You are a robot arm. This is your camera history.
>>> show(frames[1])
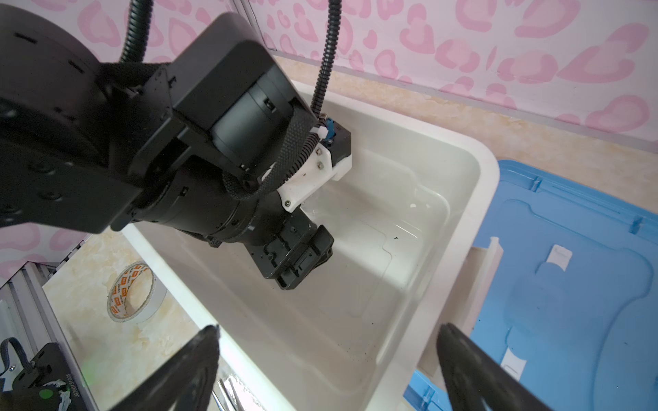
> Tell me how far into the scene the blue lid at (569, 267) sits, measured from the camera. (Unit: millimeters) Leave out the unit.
277
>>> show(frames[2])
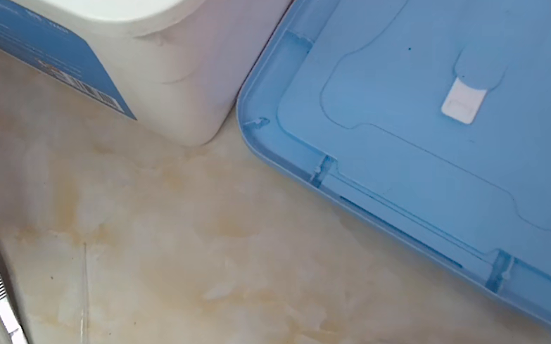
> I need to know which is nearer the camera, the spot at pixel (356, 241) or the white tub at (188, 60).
white tub at (188, 60)
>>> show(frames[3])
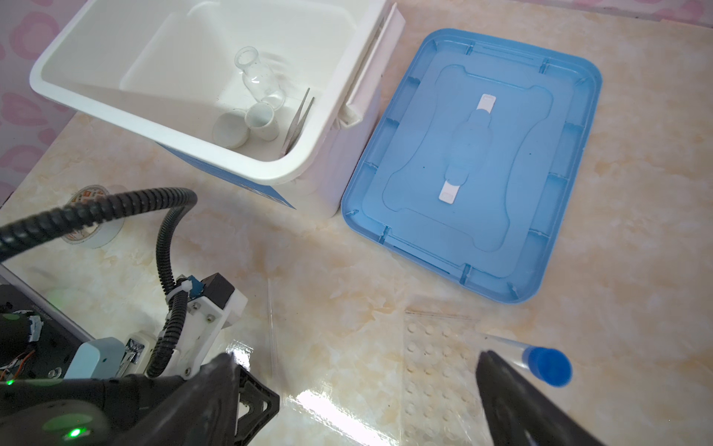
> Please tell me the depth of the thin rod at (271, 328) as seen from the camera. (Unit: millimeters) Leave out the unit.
313
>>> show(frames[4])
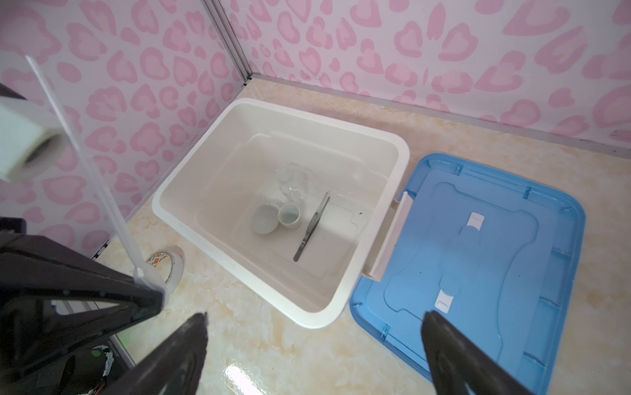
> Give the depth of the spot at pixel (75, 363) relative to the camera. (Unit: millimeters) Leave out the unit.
369
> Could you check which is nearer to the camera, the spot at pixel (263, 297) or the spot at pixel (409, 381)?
spot at pixel (263, 297)
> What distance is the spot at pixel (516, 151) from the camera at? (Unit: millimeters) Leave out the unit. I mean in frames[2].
313
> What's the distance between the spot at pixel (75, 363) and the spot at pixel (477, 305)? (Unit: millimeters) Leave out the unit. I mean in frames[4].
648
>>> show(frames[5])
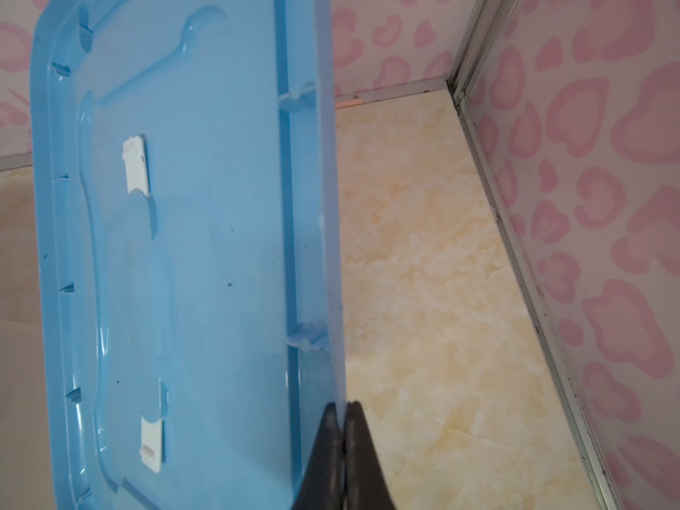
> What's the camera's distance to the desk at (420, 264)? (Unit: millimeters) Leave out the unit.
356
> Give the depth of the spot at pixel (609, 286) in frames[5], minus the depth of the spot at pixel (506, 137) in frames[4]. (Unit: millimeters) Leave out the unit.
-133
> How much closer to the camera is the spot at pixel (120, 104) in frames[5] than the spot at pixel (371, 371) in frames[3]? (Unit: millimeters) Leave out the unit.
124
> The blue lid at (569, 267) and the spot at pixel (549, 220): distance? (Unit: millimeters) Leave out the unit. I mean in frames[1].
58
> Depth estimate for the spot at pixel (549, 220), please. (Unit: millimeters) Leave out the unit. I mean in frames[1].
304
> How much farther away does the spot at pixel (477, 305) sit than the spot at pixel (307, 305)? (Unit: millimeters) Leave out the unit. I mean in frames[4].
86
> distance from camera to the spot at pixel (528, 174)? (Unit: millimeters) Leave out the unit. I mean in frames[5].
376
